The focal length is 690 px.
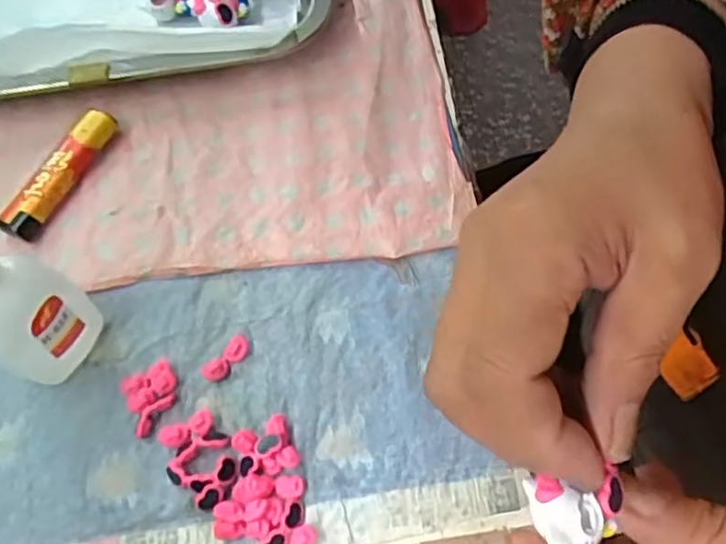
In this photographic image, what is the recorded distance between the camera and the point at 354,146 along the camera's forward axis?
0.37m

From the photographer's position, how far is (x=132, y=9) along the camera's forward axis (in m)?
0.41

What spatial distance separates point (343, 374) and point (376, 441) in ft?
0.11

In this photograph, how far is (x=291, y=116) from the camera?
38.5 cm

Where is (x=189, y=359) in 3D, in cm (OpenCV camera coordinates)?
(-8.0, 4.0, 32.5)

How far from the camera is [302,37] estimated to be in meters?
0.38

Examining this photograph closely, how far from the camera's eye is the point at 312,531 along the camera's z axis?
28.0 cm

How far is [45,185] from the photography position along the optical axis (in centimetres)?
36.5

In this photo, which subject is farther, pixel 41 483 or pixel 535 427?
pixel 41 483

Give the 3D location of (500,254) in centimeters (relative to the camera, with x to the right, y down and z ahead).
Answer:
(3.9, -0.5, 19.4)

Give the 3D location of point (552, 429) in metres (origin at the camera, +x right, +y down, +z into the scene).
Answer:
(0.053, 0.044, 0.188)

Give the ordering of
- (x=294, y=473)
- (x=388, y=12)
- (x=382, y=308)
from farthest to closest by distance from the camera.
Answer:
(x=388, y=12), (x=382, y=308), (x=294, y=473)

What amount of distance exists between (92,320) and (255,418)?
0.09 meters

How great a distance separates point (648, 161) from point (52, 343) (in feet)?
0.84

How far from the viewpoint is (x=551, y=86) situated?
3.972ft

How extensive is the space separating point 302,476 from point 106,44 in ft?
0.84

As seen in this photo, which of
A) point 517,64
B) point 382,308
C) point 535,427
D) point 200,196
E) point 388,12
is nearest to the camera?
point 535,427

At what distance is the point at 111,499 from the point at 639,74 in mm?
274

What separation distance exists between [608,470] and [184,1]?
34.6 centimetres

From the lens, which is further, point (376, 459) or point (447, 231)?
point (447, 231)

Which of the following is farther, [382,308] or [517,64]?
[517,64]

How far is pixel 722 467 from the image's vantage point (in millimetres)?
303

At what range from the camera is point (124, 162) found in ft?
1.26
